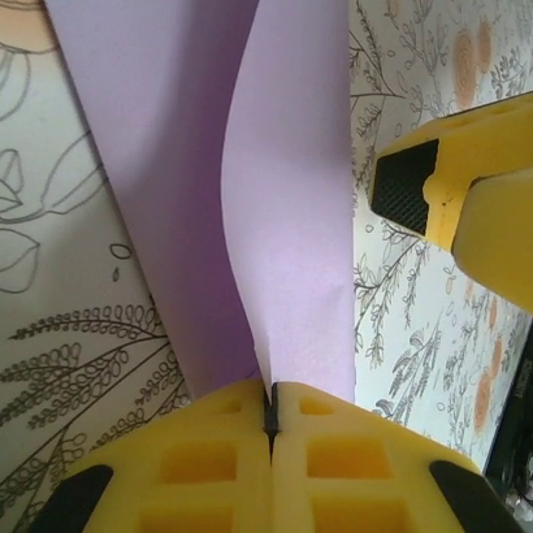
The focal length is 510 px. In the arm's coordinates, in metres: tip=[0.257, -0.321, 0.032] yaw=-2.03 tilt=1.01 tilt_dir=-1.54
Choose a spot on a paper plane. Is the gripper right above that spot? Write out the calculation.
Paper plane: at (230, 104)
Where the gripper would land: (200, 387)
Offset right in the picture ≈ -0.007 m, after correcting for the viewing angle (in raw pixels, the point is right of the landing spot)
Offset up in the picture ≈ 0.055 m
Picture right, in the arm's axes = (cos(yaw), sin(yaw)) = (cos(-2.03), sin(-2.03)) = (-0.443, -0.896)
Picture up, in the arm's axes = (-sin(yaw), cos(yaw)) = (0.896, -0.443)
Move = offset right × picture right + offset up × picture up = -0.007 × (-0.443, -0.896) + 0.055 × (0.896, -0.443) = (0.052, -0.018) m
Target = tip + move = (0.257, -0.321) + (0.052, -0.018) = (0.309, -0.339) m
Length of the move = √(0.052² + (-0.018)²) = 0.055 m
Lined up (within 0.02 m)? 0.055 ≥ 0.02, so no
